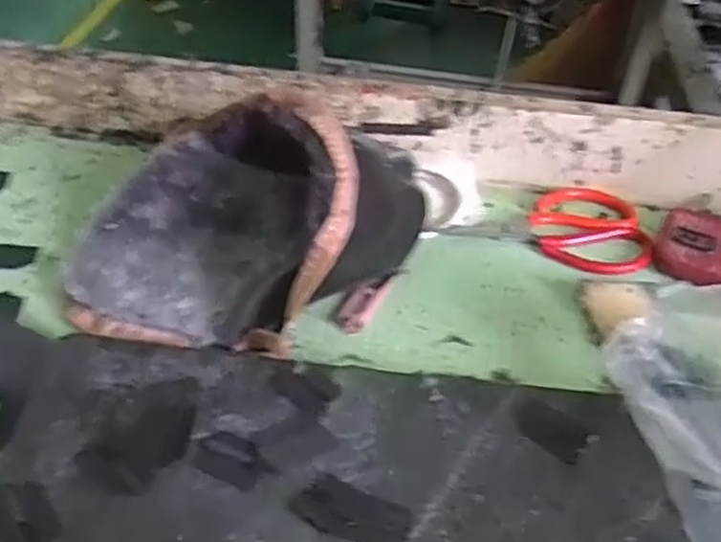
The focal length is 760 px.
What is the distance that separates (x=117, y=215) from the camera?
568mm

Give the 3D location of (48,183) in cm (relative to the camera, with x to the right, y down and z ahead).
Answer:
(-26.1, -7.3, 63.8)

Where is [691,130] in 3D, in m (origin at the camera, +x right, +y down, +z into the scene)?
(0.268, -0.113, 0.617)

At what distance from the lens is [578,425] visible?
1.503 ft

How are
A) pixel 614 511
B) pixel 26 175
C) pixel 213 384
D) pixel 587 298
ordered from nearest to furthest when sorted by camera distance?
pixel 614 511 → pixel 213 384 → pixel 587 298 → pixel 26 175

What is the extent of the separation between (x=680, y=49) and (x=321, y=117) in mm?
1980

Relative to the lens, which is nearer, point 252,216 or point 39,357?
point 39,357

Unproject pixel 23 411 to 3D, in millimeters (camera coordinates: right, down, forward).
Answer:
(-200, 83, 451)

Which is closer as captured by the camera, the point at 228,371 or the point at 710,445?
the point at 710,445

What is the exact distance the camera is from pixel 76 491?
40.3 centimetres

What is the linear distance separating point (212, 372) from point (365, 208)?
0.152 m

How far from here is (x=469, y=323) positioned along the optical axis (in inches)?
21.57

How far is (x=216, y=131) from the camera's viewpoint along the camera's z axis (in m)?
0.527

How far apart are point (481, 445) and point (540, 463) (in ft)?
0.114

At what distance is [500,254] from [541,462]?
19.9 cm

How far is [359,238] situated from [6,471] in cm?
25.9

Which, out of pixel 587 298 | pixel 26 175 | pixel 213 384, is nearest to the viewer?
pixel 213 384

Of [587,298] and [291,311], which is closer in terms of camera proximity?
[291,311]

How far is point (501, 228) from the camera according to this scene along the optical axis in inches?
24.51

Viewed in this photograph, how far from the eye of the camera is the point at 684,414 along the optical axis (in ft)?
1.437

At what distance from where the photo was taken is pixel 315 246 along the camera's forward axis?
47.0 centimetres

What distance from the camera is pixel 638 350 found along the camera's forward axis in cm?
48.4

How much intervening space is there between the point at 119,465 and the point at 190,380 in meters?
0.069
